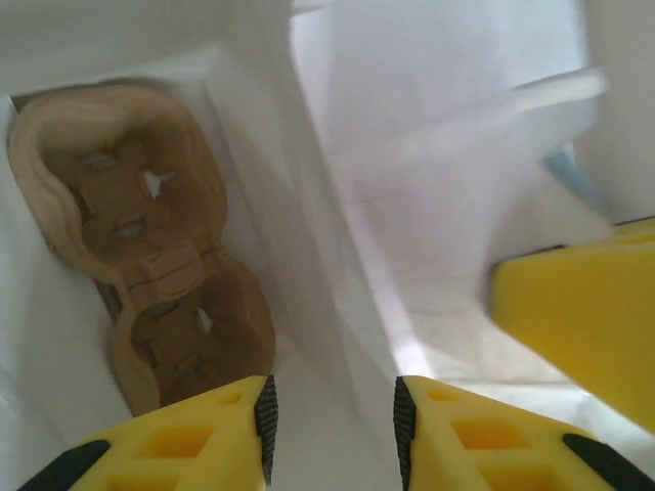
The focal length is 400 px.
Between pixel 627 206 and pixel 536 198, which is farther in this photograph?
pixel 627 206

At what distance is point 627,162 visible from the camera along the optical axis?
497mm

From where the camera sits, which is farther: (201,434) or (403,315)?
(403,315)

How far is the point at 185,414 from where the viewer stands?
7.3 cm

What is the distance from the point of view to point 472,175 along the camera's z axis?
89mm

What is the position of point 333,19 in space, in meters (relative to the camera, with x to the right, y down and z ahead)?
(0.001, -0.048, 0.085)

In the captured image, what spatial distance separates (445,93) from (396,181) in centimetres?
2.1

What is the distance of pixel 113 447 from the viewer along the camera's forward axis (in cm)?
6.2

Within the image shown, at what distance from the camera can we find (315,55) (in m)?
0.087

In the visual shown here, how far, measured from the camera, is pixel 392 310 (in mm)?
102

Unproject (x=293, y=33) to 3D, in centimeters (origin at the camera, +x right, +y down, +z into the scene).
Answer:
(-0.8, -4.6, 8.7)

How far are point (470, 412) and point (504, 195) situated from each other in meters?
0.046

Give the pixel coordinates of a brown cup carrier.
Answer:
(134,277)

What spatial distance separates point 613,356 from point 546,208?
0.104ft

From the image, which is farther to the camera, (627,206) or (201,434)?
(627,206)

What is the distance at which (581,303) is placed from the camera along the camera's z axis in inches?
3.06

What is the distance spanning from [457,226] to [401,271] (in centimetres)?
1.7

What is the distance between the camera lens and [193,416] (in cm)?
7.2
